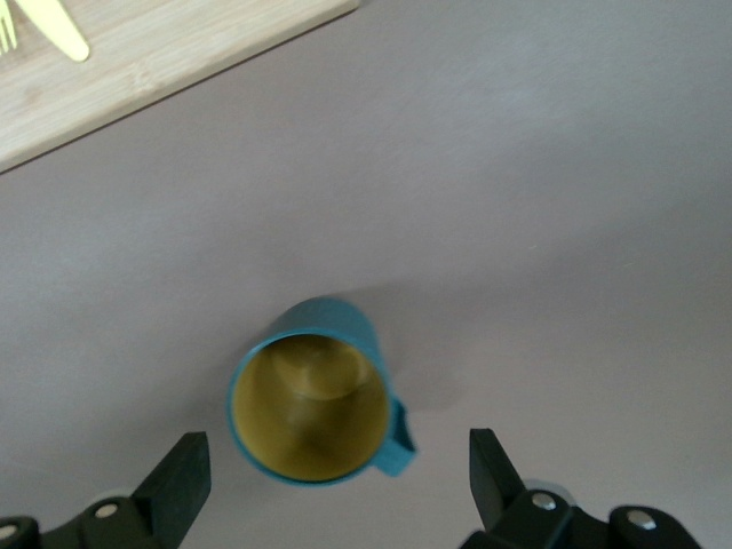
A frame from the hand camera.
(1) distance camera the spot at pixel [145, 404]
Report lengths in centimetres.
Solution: about 31.1 centimetres
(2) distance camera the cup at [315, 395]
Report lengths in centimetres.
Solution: about 30.8 centimetres
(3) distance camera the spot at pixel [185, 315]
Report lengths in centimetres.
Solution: about 30.3 centimetres
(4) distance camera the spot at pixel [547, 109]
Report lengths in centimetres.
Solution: about 29.0 centimetres
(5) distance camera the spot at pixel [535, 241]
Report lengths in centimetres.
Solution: about 30.1 centimetres
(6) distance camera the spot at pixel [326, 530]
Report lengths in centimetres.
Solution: about 32.8 centimetres
